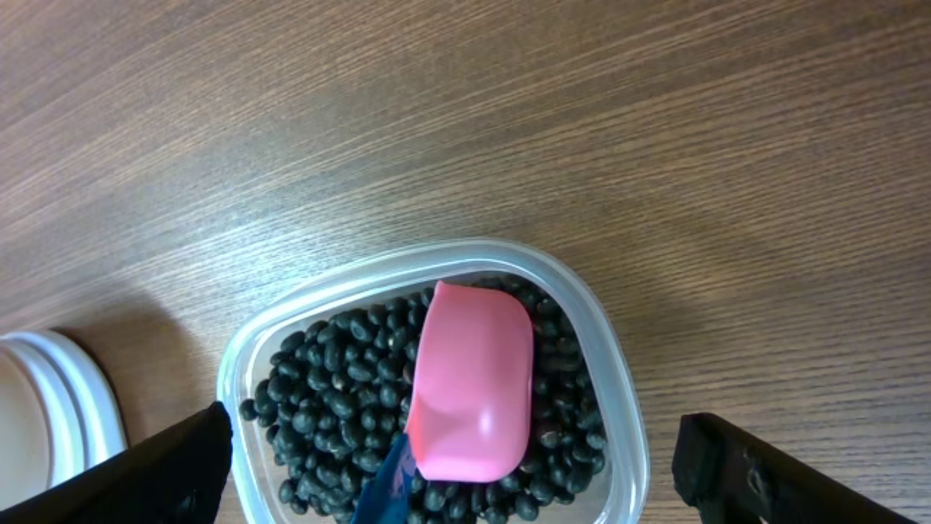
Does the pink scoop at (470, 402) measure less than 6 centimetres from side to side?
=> yes
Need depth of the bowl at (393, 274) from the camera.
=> 17.3 centimetres
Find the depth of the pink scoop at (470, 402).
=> 15.6 centimetres
